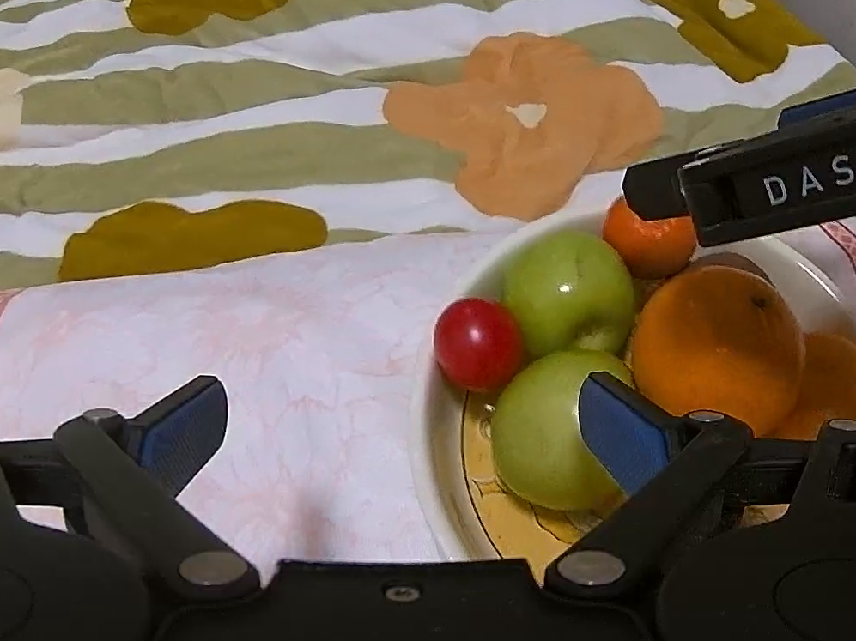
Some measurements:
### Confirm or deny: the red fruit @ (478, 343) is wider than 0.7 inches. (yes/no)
Yes.

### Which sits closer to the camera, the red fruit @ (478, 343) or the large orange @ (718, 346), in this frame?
The large orange.

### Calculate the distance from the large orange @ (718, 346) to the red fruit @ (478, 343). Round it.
3 inches.

